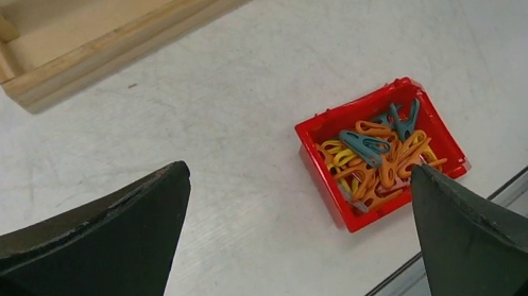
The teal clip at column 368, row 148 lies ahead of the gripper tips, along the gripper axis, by 7.4in.
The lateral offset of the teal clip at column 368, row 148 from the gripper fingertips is 2.3in right.
